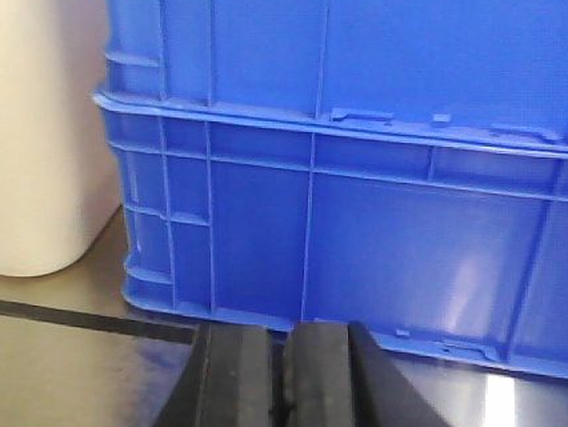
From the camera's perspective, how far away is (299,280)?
449 millimetres

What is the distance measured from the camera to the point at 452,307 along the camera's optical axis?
1.436 ft

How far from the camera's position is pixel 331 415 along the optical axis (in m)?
0.09

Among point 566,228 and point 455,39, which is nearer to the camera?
point 455,39

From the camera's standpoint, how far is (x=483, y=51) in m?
0.35

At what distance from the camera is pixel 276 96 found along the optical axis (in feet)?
1.26

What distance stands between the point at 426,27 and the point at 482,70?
3.8 centimetres

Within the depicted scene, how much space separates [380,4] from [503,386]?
25.6cm

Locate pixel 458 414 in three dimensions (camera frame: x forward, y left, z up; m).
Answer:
(0.415, -0.108, -0.124)

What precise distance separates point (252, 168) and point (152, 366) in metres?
0.15

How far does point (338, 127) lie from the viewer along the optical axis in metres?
0.38

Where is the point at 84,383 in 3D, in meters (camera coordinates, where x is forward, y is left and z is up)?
(0.426, 0.128, -0.109)

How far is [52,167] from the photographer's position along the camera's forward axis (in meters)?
0.47

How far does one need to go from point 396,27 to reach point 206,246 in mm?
193

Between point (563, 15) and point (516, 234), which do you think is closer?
point (563, 15)

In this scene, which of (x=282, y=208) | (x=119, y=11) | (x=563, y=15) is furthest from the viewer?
(x=282, y=208)

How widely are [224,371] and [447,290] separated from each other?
1.163 feet

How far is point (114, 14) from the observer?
37.6 cm

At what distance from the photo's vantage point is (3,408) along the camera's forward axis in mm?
406

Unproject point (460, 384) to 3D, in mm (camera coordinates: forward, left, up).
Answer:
(433, -114, -111)

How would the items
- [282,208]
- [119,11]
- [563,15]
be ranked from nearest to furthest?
[563,15] → [119,11] → [282,208]

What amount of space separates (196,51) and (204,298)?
18.1 cm
